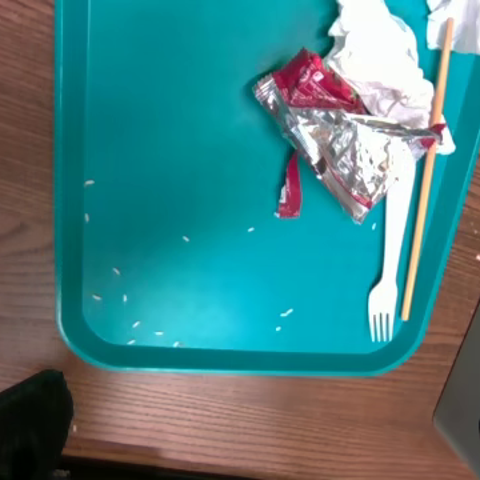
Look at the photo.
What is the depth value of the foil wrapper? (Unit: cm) Maybe 28.9 centimetres.
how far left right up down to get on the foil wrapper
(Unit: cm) Needs 5.4 centimetres right and 0.1 centimetres up to point at the foil wrapper.
